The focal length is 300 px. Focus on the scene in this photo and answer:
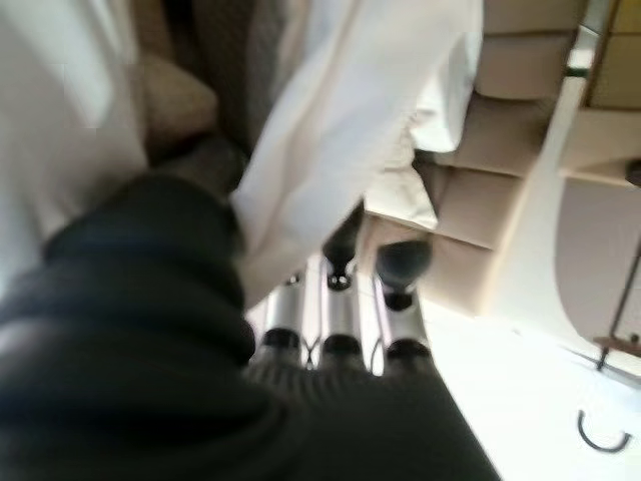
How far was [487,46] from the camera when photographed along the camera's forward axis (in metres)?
0.605

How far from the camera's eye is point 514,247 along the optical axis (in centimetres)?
81.4

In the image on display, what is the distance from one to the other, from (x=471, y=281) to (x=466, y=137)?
396 millimetres

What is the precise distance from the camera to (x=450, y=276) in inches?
34.48

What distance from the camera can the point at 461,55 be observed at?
55.9cm

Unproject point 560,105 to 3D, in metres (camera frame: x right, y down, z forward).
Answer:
(0.633, -0.335, 0.669)

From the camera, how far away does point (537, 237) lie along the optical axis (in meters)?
0.784

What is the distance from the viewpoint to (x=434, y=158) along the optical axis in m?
0.790

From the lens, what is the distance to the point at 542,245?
2.552 feet

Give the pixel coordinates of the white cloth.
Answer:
[342,109]

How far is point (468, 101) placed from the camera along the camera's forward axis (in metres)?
0.696

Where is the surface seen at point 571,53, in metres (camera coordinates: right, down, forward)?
(0.557, -0.387, 0.556)
